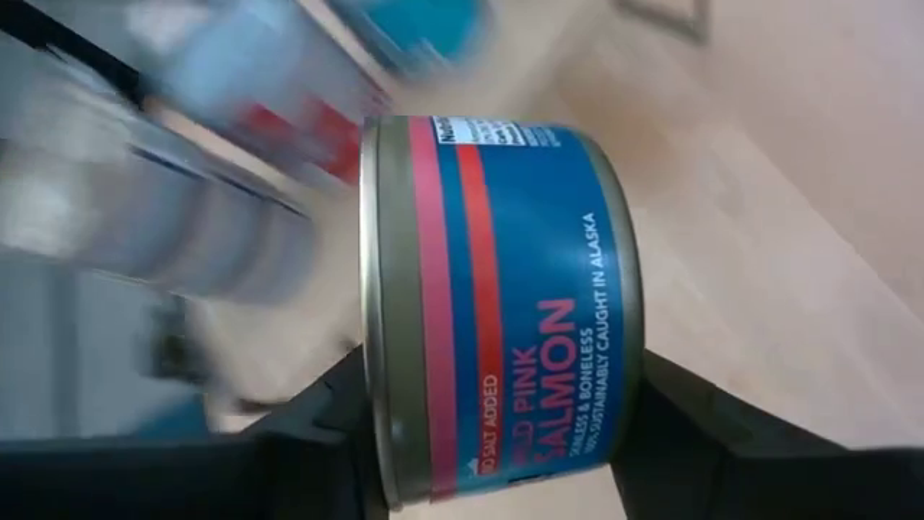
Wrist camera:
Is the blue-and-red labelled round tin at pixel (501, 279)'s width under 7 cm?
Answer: Yes.
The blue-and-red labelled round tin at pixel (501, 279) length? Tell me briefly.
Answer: I'd say 6.2 cm.
